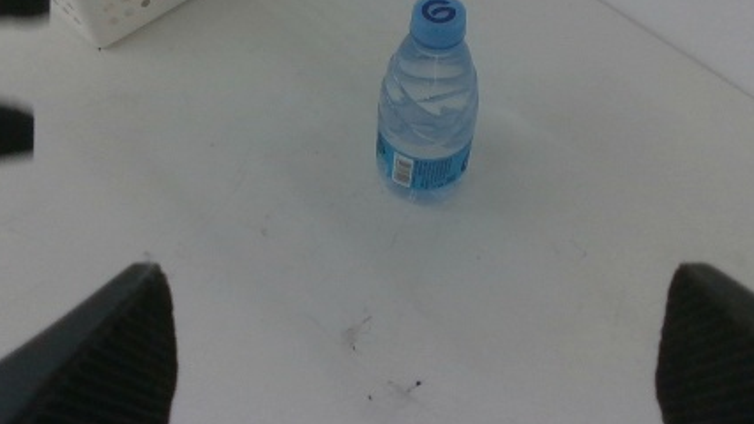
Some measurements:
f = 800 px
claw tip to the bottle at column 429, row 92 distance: 14in.
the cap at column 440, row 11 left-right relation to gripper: Right.
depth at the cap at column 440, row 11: 18in.
